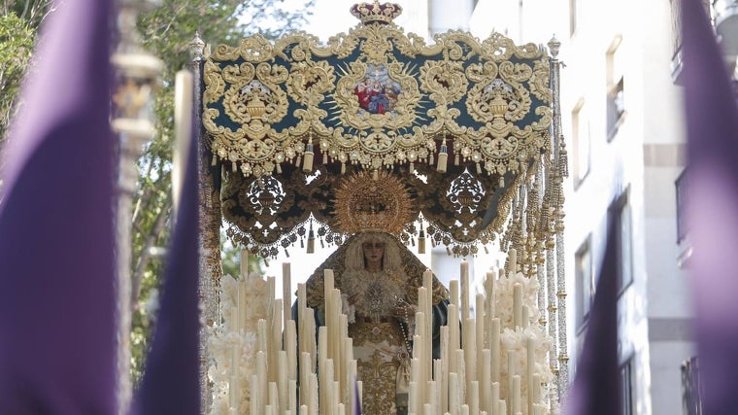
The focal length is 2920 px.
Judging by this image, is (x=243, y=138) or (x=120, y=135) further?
(x=243, y=138)

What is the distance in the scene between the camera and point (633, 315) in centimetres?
3585

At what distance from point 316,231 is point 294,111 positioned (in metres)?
2.39

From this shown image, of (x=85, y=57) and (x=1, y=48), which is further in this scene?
(x=1, y=48)

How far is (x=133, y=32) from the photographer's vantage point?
5.84 metres

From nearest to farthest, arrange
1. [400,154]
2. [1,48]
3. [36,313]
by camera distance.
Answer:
1. [36,313]
2. [400,154]
3. [1,48]

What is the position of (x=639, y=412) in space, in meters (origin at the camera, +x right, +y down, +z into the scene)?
(3.24, 2.45, 34.91)

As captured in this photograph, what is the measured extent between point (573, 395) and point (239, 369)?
1074 cm

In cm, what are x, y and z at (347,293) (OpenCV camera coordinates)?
(-14, 55, 1871)

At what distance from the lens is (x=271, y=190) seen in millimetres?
19432

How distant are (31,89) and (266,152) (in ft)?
40.5

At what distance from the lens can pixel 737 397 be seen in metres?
5.08

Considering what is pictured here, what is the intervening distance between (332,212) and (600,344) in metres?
14.1

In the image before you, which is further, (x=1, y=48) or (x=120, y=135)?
(x=1, y=48)

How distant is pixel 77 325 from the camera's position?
4.68 metres

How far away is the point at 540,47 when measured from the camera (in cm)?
1754

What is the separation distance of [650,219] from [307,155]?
65.1 ft

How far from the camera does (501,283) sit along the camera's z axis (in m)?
17.8

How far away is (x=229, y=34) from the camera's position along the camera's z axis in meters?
33.4

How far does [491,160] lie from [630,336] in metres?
18.8

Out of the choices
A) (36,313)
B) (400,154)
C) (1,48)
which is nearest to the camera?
(36,313)

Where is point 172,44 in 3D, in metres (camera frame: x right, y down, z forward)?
(-2.14, -1.78, 31.81)

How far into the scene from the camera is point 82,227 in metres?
4.72
